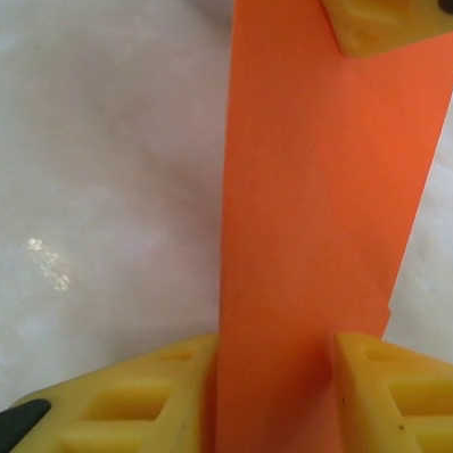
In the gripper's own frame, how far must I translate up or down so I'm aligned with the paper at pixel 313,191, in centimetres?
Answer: Up: 3.0 centimetres
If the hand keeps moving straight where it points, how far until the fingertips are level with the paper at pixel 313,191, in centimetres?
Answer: About 1.6 centimetres
